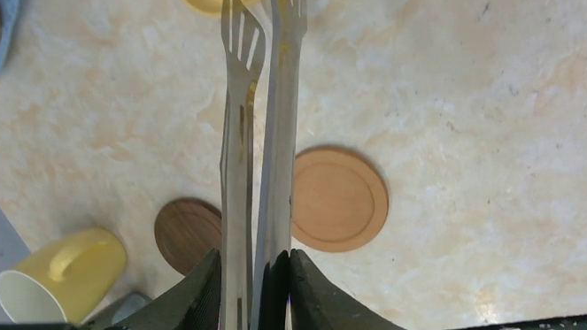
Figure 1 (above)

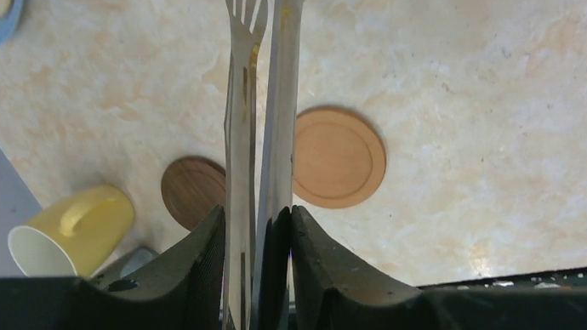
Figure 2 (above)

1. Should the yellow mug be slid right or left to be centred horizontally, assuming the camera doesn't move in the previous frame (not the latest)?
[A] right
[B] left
[A] right
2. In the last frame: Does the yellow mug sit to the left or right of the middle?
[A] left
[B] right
[A] left
